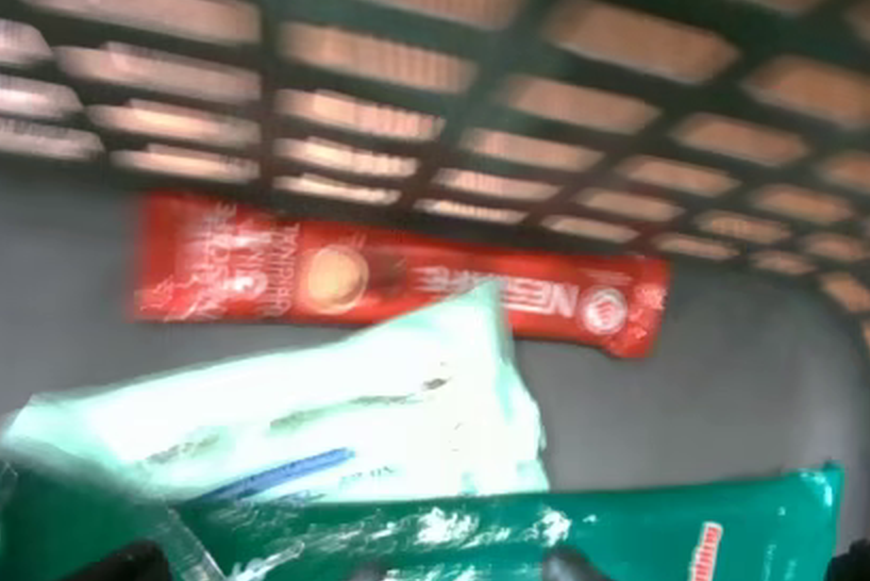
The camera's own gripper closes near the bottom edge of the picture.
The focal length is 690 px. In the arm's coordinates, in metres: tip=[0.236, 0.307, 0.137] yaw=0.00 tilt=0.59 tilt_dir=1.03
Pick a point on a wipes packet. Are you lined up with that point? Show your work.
Wipes packet: at (388, 416)
Where the gripper would land: (381, 465)
Gap right in the picture ~ 0.002 m
Gap up in the picture ~ 0.014 m
Picture right, in the arm's axes = (cos(yaw), sin(yaw)) = (cos(0.00), sin(0.00)) = (1.000, 0.000)
Picture up, in the arm's axes = (-sin(yaw), cos(yaw)) = (0.000, 1.000)
Move = gap right * picture right + gap up * picture up = 0.002 * (1.000, 0.000) + 0.014 * (0.000, 1.000) = (0.002, 0.014) m
Target = tip + move = (0.236, 0.307) + (0.002, 0.014) = (0.238, 0.321) m
Distance to move = sqrt(0.002**2 + 0.014**2) = 0.014 m
Lined up (within 0.02 m)? 0.014 < 0.02, so yes
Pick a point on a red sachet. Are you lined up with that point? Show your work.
Red sachet: at (241, 264)
Where the gripper would land: (381, 465)
Gap right in the picture ~ -0.039 m
Gap up in the picture ~ 0.055 m
Picture right, in the arm's axes = (cos(yaw), sin(yaw)) = (cos(0.00), sin(0.00)) = (1.000, 0.000)
Picture up, in the arm's axes = (-sin(yaw), cos(yaw)) = (0.000, 1.000)
Move = gap right * picture right + gap up * picture up = -0.039 * (1.000, 0.000) + 0.055 * (0.000, 1.000) = (-0.039, 0.055) m
Target = tip + move = (0.236, 0.307) + (-0.039, 0.055) = (0.197, 0.362) m
Distance to move = sqrt((-0.039)**2 + 0.055**2) = 0.067 m
Lined up (within 0.02 m)? 0.067 >= 0.02, so no
